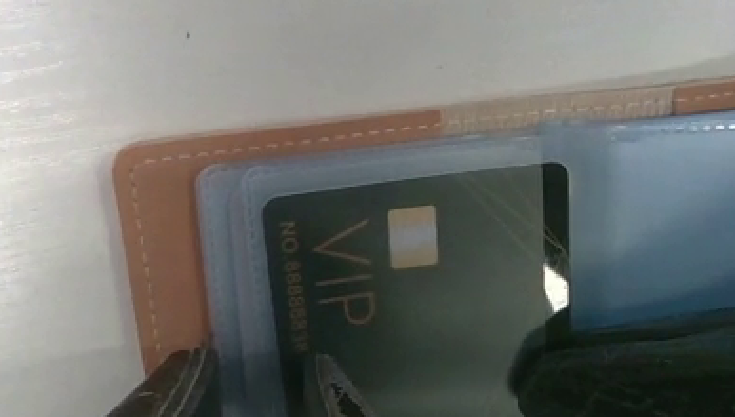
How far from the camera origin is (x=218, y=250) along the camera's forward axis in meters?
0.146

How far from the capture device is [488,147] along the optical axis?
15.3 cm

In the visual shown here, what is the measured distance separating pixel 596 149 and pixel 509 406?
0.179 feet

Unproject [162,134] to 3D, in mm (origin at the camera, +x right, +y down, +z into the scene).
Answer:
(-35, -13, 139)

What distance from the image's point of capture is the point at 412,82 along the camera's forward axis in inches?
5.83

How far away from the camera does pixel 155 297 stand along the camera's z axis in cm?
14.7

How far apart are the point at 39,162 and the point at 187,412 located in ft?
0.179

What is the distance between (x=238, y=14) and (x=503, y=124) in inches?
2.03

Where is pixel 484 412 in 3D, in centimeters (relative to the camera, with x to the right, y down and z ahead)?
(2.4, 4.2, 17.0)

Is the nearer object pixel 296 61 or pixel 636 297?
pixel 296 61

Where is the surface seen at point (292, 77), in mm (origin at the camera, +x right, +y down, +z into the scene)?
(-13, -22, 142)

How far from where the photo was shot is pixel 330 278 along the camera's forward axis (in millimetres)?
154

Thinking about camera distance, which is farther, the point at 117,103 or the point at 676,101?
the point at 676,101

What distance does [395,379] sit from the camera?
164 mm

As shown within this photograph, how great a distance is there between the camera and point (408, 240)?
0.156 metres

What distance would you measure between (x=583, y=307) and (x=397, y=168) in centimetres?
4.9

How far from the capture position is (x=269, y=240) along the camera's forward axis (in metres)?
0.148

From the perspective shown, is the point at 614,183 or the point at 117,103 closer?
the point at 117,103

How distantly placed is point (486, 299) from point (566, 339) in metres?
0.019

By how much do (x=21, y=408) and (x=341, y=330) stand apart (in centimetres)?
6.2

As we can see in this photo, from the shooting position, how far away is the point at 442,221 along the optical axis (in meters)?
0.157
